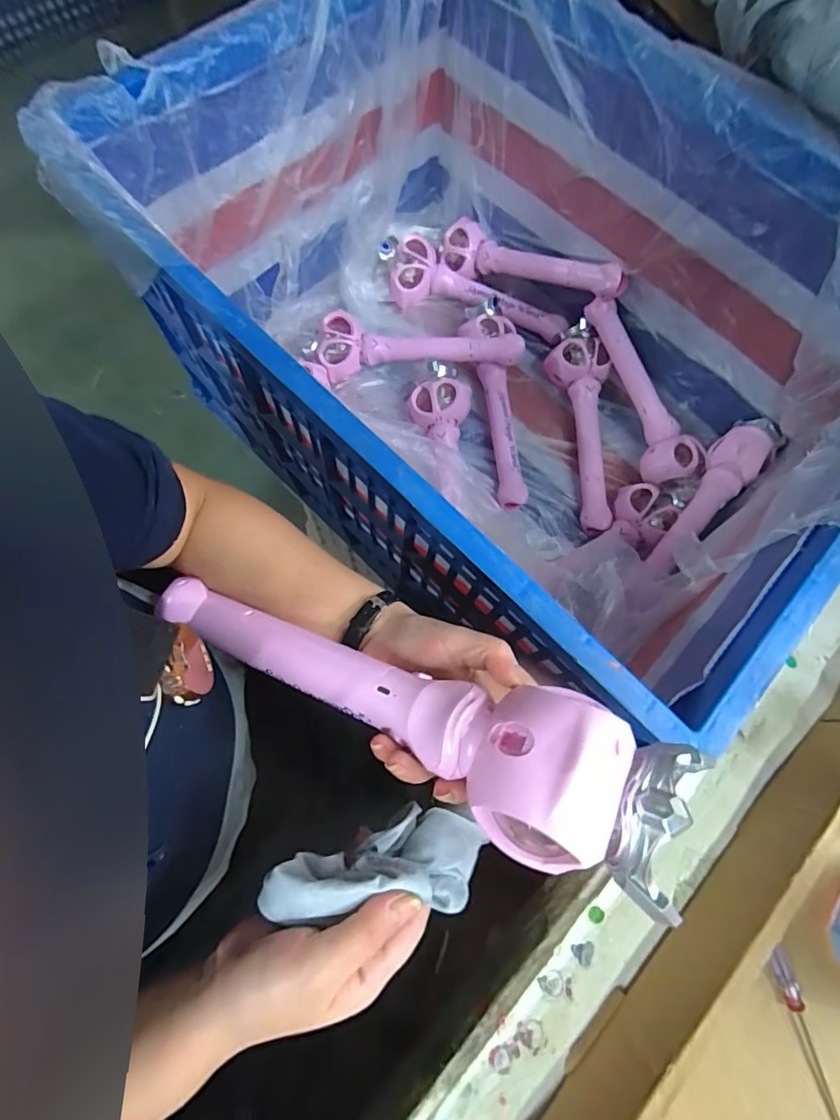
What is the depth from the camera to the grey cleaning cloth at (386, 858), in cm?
27.8
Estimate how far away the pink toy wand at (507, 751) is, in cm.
29.7
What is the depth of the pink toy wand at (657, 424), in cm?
81.8
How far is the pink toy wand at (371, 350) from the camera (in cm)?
83.5
